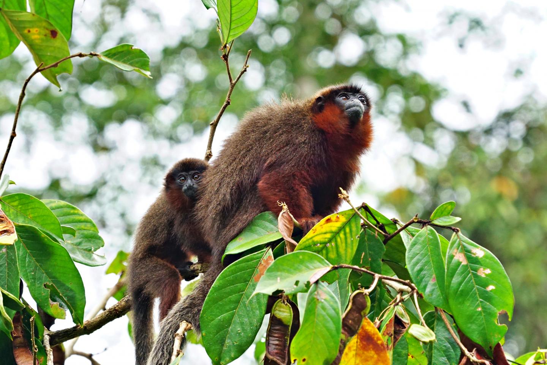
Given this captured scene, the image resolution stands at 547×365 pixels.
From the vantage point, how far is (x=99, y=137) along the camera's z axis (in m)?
12.8

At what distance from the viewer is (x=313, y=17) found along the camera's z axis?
13836 millimetres

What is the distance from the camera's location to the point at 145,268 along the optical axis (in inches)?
152

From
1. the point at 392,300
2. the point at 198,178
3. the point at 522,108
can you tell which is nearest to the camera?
the point at 392,300

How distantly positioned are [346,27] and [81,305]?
12.8 m

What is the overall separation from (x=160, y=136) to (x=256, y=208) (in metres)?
9.93

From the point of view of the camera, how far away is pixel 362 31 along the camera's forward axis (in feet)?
44.9

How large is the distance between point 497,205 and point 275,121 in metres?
9.52

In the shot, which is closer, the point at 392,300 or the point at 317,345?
the point at 317,345

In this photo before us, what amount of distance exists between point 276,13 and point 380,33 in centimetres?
264

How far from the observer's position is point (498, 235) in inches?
461

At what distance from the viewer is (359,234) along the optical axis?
201 centimetres

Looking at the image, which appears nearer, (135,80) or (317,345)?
(317,345)

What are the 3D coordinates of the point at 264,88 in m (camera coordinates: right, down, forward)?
(-0.20, -2.17, 12.80)

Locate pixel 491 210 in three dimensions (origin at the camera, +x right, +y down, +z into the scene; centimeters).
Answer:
(454, 59, 1158)

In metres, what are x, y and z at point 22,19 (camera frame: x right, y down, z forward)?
(-0.97, -0.63, 2.15)

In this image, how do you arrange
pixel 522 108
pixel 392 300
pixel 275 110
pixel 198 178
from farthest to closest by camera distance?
pixel 522 108
pixel 198 178
pixel 275 110
pixel 392 300

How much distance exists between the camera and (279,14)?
1391 cm

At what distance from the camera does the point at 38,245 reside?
6.96 ft

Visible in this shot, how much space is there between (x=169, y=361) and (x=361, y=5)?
12.5 meters

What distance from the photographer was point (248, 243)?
2312 millimetres

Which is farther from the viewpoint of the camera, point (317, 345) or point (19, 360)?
point (19, 360)

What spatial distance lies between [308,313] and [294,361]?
338 millimetres
